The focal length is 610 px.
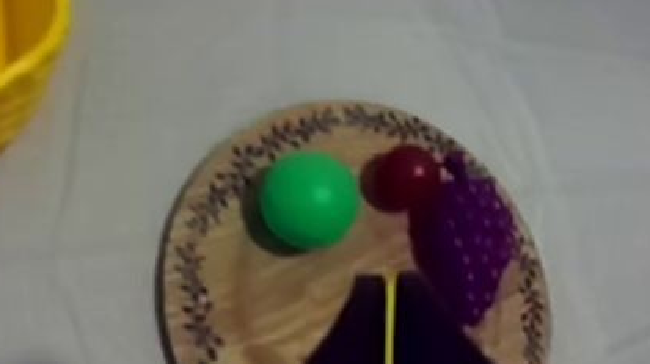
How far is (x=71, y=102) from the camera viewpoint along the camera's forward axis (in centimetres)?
43.4

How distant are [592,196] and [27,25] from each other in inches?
22.43

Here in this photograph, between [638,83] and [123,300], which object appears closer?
[123,300]

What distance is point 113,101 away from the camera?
449 mm

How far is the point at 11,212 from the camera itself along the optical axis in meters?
0.383

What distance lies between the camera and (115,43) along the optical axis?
46.9 centimetres

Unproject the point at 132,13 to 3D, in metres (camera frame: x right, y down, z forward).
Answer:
(-0.166, -0.143, 0.487)

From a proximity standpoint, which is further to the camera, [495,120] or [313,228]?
[495,120]

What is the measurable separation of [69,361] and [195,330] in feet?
0.291

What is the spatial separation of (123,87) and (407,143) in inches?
9.58

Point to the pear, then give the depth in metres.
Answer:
(308, 201), 0.412 metres

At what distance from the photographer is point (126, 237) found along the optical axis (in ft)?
1.346

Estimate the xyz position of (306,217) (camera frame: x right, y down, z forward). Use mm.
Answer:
(-12, 24, 413)

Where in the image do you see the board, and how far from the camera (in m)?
(233, 309), 0.412 m

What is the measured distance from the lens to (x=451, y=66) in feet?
2.006

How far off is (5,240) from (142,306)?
0.350 ft

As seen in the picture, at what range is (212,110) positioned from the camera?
481mm

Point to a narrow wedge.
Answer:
[390,280]

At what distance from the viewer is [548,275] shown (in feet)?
1.779

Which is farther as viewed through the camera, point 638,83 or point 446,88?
point 638,83
